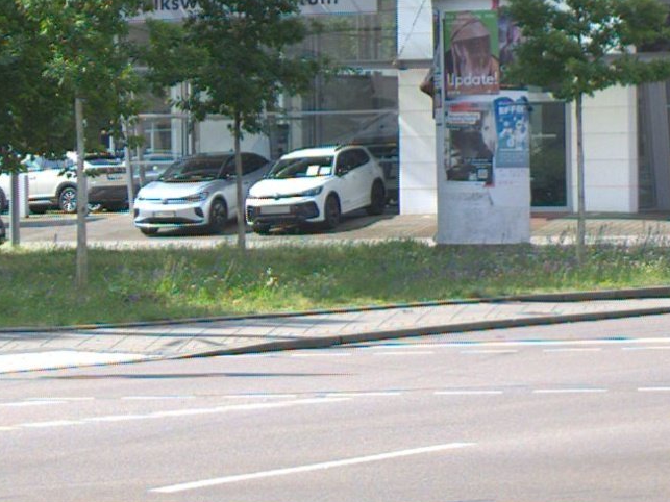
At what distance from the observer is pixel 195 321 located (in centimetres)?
3338

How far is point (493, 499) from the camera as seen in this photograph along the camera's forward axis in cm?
1570

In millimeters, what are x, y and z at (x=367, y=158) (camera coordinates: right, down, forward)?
(698, -1996, 77662)

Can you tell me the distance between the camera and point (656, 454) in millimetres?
17722

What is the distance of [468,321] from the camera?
111ft

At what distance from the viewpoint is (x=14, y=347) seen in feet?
101

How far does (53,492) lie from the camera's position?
16116mm

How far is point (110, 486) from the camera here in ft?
53.5

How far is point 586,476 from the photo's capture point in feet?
54.6

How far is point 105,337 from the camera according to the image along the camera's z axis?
104ft

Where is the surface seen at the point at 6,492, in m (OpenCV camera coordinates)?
(-1.49, 1.09, 16.21)
